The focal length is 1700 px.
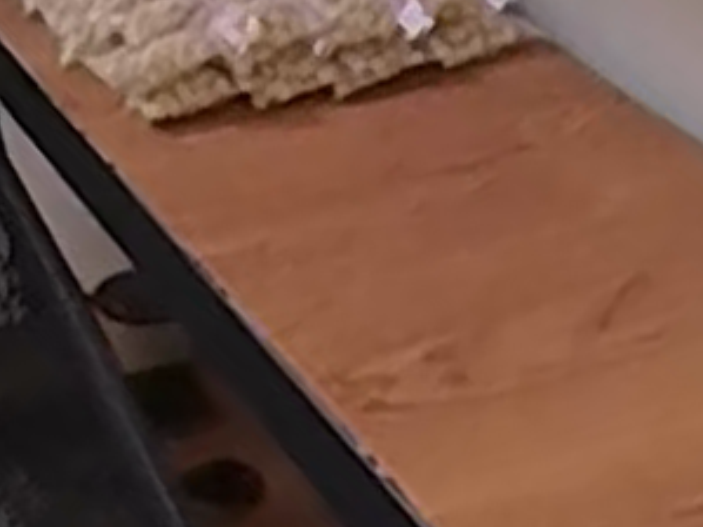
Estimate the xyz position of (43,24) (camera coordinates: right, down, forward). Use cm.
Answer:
(-19.5, -15.1, 105.9)

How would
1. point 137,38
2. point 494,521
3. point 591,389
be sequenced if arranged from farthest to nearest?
point 137,38
point 591,389
point 494,521

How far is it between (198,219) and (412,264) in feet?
0.374

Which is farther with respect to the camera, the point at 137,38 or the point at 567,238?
the point at 137,38

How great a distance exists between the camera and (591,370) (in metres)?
0.791

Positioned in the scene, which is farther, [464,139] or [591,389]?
[464,139]

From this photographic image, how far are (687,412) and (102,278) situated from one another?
0.745m

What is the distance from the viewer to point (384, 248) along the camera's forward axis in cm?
86.5

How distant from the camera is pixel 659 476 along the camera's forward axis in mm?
719

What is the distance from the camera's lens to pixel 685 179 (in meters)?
0.911

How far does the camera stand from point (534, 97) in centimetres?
99.8

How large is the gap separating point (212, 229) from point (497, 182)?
6.44 inches

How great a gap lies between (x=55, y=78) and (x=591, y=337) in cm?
39.4

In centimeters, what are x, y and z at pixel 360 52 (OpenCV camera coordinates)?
(0.5, -12.4, 100.0)

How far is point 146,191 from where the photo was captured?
0.910 metres

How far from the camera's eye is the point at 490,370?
78.6cm

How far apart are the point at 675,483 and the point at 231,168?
12.65 inches

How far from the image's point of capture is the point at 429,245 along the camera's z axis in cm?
86.9

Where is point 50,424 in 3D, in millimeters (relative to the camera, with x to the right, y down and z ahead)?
(-222, 119, 1241)

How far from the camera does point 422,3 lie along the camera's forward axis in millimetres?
1034

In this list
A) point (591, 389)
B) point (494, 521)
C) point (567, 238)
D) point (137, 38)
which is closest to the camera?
point (494, 521)

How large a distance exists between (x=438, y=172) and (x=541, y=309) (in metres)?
0.130
